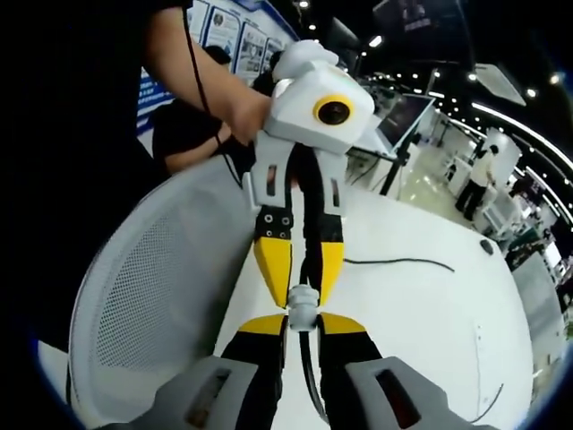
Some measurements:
> Please tell me the depth of the gland @ [303, 306] as seen from the camera.
(a) 11.2 cm
(b) 1.1 cm
(c) 5.2 cm
(d) 2.4 cm
(a) 11.2 cm
> Roughly how far is the gland @ [303, 306] from the surface at [232, 169] in the actual scene?
(a) 13.5 cm
(b) 28.4 cm
(b) 28.4 cm
> Tell me which of the surface at [232, 169] and the surface at [284, 294] is more distant from the lens.
(a) the surface at [284, 294]
(b) the surface at [232, 169]
(b) the surface at [232, 169]
> From the camera's viewpoint, is the surface at [401, 356] closer in than the surface at [417, 320]?
(a) No
(b) Yes
(b) Yes
> Can you tell how far the surface at [337, 232] is from the camera?
(a) 7.4 cm
(b) 14.2 cm
(b) 14.2 cm
> Is the surface at [178, 347] less than 40 cm away from where the picture was taken?
(a) Yes
(b) No
(a) Yes
> How far into the scene is the surface at [265, 239], counting from the camera?
(a) 12.0 cm
(b) 6.3 cm
(a) 12.0 cm
